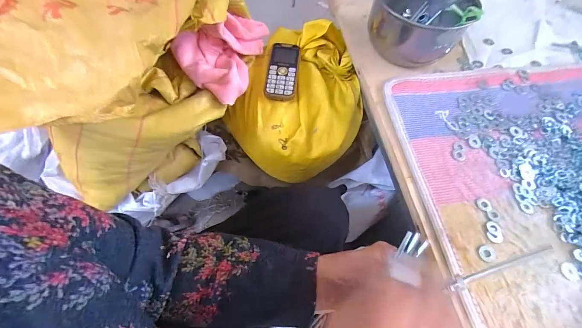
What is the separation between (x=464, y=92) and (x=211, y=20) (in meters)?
0.425

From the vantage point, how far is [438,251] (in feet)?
1.093

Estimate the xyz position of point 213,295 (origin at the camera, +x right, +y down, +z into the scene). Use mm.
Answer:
(-84, 144, 299)

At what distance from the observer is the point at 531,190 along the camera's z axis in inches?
14.77

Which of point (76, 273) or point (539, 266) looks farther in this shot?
point (539, 266)

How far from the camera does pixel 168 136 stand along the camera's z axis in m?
0.435

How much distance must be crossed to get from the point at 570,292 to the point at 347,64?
46.5cm

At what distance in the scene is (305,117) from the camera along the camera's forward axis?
50.5 cm

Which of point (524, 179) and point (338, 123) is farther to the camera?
point (338, 123)

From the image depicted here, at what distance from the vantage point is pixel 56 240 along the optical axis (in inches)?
7.88

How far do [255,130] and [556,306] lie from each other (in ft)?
1.525

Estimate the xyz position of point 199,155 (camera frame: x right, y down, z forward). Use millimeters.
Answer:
(-197, -18, 591)

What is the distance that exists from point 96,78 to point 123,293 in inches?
9.28

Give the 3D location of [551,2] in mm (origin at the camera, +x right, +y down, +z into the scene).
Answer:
(602, -374, 632)

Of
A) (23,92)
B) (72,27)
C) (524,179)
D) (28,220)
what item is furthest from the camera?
(524,179)

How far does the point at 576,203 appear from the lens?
36.0 centimetres

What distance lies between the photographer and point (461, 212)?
1.161 ft

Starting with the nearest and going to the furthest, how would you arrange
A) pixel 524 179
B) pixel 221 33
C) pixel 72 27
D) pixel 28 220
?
pixel 28 220 → pixel 72 27 → pixel 524 179 → pixel 221 33

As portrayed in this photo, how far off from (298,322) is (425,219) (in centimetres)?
20.0

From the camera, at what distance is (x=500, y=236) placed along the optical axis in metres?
0.341

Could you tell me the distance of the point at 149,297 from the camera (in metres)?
0.295

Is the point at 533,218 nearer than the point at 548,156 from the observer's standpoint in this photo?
Yes

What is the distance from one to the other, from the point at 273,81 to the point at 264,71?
0.124 feet
